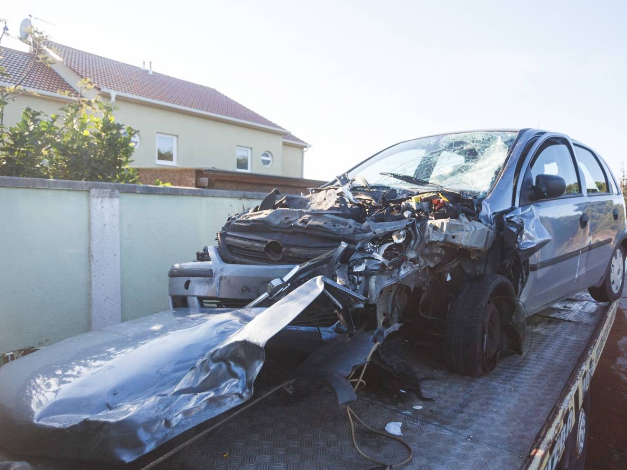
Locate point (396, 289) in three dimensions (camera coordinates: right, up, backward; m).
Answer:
(0.49, -0.32, -2.69)

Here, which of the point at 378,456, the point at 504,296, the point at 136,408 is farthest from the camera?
the point at 504,296

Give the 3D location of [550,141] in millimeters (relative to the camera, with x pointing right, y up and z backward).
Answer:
(2054, 810, -3909)

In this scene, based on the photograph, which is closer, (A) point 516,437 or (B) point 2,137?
(A) point 516,437

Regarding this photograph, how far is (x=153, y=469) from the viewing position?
1829 mm

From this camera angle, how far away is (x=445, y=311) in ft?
10.2

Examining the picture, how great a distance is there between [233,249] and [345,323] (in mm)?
1022

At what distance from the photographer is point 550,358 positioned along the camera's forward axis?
3.12 metres

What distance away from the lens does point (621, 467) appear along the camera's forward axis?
108 inches

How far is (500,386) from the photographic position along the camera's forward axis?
104 inches

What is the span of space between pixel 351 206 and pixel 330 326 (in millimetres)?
929

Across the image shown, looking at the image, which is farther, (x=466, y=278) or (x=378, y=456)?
(x=466, y=278)

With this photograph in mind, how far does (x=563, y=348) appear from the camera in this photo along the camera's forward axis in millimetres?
3327

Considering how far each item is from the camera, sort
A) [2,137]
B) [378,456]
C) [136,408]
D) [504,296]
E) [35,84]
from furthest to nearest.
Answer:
[35,84], [2,137], [504,296], [378,456], [136,408]

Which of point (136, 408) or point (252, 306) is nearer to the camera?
point (136, 408)

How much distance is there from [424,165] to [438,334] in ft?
4.93

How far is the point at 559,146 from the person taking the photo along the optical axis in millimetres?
4055

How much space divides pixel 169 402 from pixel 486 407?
5.36 feet

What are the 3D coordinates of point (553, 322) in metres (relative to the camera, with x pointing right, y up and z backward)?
(2.18, -0.80, -4.07)

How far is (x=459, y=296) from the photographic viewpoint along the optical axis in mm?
2864

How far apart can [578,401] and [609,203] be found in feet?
9.49

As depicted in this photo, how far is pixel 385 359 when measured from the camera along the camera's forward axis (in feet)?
8.24

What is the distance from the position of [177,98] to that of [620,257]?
16.4 metres
